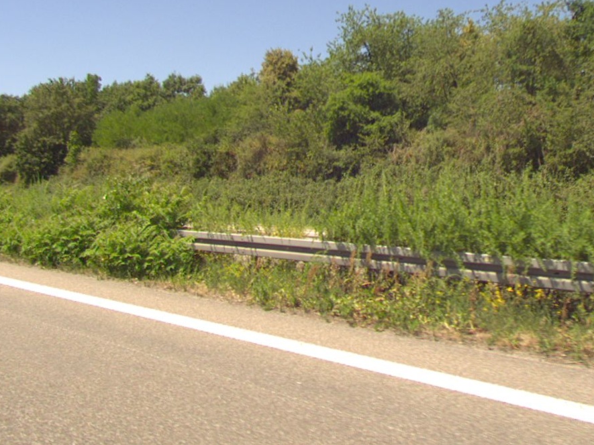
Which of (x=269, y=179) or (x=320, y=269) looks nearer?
(x=320, y=269)

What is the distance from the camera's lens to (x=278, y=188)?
42142 mm

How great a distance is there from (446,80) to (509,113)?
8235mm

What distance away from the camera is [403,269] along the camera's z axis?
26.7 feet

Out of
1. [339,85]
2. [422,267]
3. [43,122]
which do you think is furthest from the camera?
[43,122]

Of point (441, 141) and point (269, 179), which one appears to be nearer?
point (441, 141)

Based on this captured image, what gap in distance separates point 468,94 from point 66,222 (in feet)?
91.3

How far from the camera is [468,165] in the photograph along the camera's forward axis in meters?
34.0

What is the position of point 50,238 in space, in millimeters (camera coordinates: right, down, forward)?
(-4622, 264, 12984)

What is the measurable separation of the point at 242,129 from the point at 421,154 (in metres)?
18.0

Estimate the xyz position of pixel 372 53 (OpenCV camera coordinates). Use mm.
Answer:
(5034, -11018, 43856)

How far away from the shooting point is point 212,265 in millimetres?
10646

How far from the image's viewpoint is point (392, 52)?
4478 centimetres

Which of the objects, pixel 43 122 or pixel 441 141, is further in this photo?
pixel 43 122

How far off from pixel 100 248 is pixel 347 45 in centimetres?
3462

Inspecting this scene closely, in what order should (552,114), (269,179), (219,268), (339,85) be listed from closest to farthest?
(219,268)
(552,114)
(339,85)
(269,179)

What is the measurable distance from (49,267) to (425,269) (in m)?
7.66

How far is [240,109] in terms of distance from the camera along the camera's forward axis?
196ft

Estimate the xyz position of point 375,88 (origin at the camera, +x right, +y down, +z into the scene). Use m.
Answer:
(4.73, -7.81, 39.57)

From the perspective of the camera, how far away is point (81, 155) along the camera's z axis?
6751 cm

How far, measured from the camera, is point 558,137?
3007 cm

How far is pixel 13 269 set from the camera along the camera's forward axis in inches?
486

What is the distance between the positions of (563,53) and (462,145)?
719 centimetres
